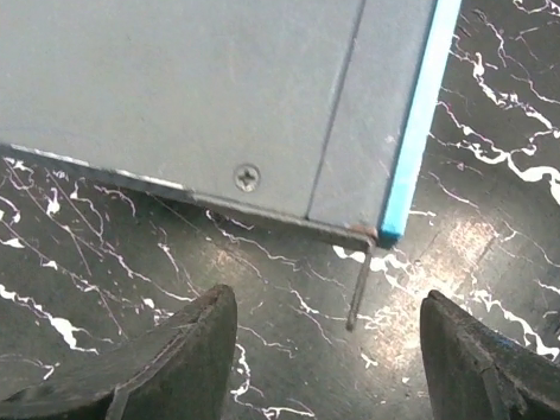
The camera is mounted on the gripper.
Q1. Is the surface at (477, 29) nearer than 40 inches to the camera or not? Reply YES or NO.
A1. YES

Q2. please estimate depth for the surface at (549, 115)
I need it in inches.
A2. 17.2

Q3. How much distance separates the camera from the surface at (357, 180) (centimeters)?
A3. 10.6

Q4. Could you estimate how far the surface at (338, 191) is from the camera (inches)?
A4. 4.2

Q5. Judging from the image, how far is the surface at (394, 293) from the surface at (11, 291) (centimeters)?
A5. 30.8

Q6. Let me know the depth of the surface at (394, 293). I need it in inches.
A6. 16.5

